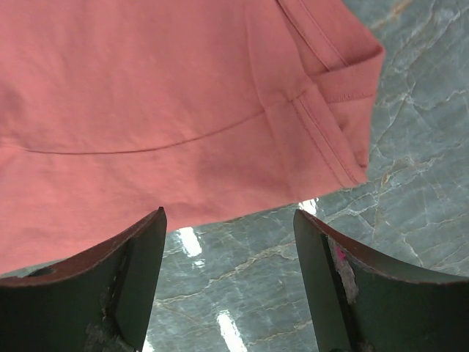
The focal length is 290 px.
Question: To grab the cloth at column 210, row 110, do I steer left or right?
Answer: left

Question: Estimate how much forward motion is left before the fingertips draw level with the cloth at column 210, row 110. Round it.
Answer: 7 centimeters

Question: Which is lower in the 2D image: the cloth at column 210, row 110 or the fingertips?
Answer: the fingertips

